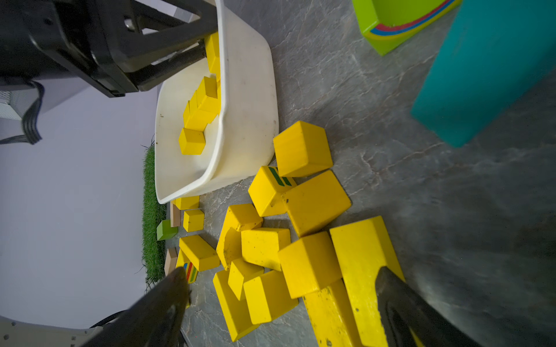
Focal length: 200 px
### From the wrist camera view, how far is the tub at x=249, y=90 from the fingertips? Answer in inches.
The tub at x=249, y=90 is 5.0 inches away.

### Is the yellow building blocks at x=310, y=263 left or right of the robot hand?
I'd say right.

